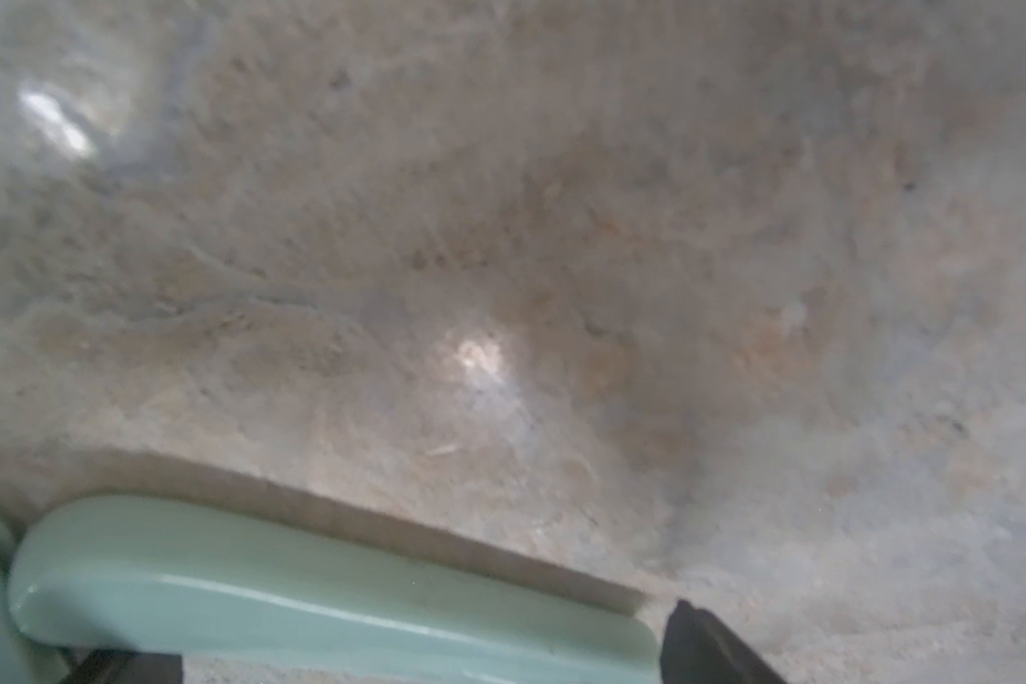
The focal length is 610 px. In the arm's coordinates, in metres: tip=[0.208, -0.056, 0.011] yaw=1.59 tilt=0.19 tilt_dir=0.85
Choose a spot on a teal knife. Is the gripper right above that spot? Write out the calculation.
Teal knife: at (331, 599)
Spot straight below the gripper: (428, 627)
Offset right in the picture ≈ -0.013 m
Offset up in the picture ≈ 0.021 m
Picture right, in the arm's axes = (cos(yaw), sin(yaw)) = (cos(1.59), sin(1.59)) = (-0.019, 1.000)
Picture up, in the arm's axes = (-sin(yaw), cos(yaw)) = (-1.000, -0.019)
Move = offset right * picture right + offset up * picture up = -0.013 * (-0.019, 1.000) + 0.021 * (-1.000, -0.019) = (-0.021, -0.013) m
Target = tip + move = (0.208, -0.056) + (-0.021, -0.013) = (0.187, -0.069) m
Distance to move = sqrt((-0.021)^2 + (-0.013)^2) = 0.025 m
Lined up (within 0.02 m)? 0.025 >= 0.02, so no
